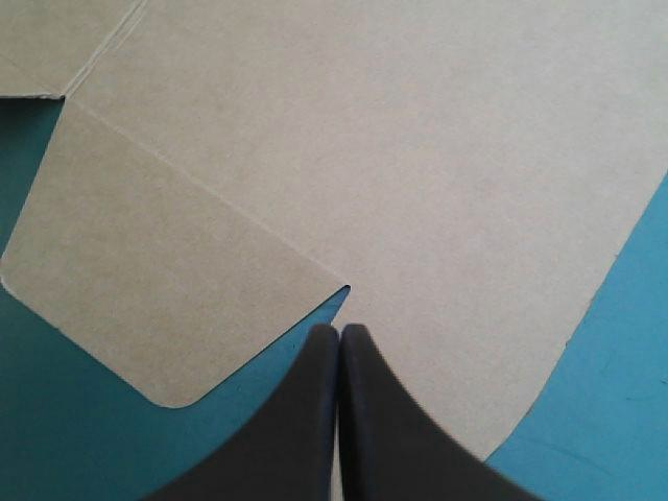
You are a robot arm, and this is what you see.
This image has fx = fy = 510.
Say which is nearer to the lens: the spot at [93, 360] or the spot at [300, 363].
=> the spot at [300, 363]
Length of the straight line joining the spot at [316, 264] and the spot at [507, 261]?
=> 94 mm
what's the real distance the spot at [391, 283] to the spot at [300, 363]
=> 157 mm
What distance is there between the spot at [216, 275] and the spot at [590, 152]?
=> 199 mm
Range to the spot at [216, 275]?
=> 253 mm
